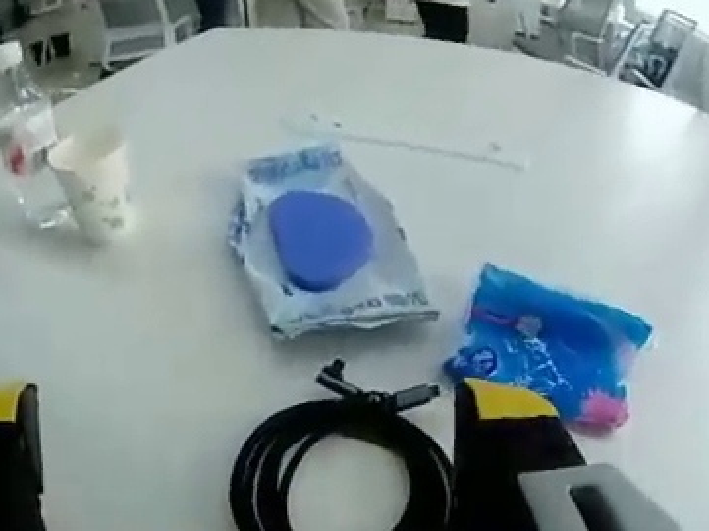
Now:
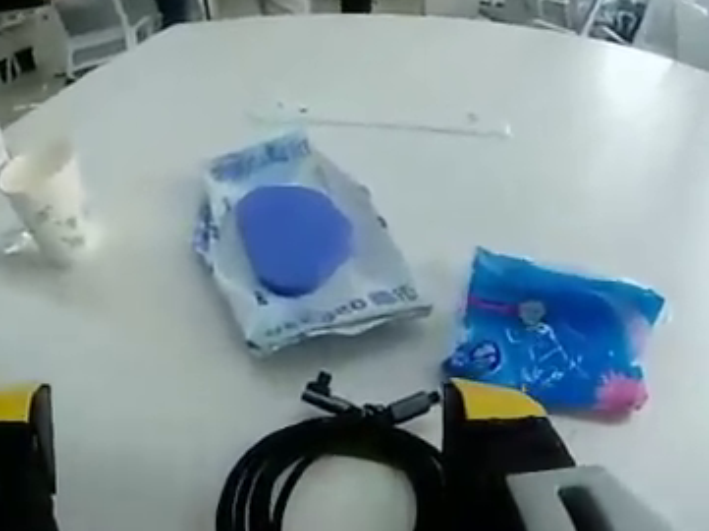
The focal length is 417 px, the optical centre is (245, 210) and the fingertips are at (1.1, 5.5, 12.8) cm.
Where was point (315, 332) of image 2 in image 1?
[334, 322]
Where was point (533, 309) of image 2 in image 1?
[531, 324]
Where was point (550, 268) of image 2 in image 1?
[549, 287]
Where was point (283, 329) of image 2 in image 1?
[305, 318]
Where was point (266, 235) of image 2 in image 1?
[295, 234]
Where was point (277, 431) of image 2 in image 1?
[291, 407]
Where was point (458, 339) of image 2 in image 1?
[460, 343]
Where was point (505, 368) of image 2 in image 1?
[500, 374]
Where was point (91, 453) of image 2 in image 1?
[111, 415]
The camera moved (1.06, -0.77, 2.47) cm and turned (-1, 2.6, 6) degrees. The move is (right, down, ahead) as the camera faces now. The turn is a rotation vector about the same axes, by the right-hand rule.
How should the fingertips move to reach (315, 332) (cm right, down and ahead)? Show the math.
Match in image 1: (334, 322)
Lens distortion: small
Corrected for the turn = (334, 322) rotated by (1, -2.6, -6) degrees = (325, 304)
Shift in y = 304 - 332 = -28 px
Pixels from centre = 304 - 210 = 94 px
Depth = (focal length * move down - pixels from centre * move ahead) / shift = (417 * (-0.77) - 94 * 2.47) / (-28) = (-321.09 - 232.18) / (-28) = -553.27 / (-28) = 19.8 cm
Right of the camera ≈ 3.4 cm
Down from the camera ≈ 6.0 cm
Offset = (right, down, depth) - fingertips = (3.4, 6.0, 19.8) - (1.1, 5.5, 12.8) = (2.3, 0.5, 7.0) cm
Between the fingers? no
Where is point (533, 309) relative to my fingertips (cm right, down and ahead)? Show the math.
Match in image 1: (531, 324)
Lens distortion: too large to triangulate
Depth by eye ≈ 18.4 cm
Right of the camera ≈ 15.8 cm
Down from the camera ≈ 5.4 cm
Offset = (right, down, depth) - fingertips = (15.8, 5.4, 18.4) - (1.1, 5.5, 12.8) = (14.7, -0.1, 5.6) cm
Between the fingers? no
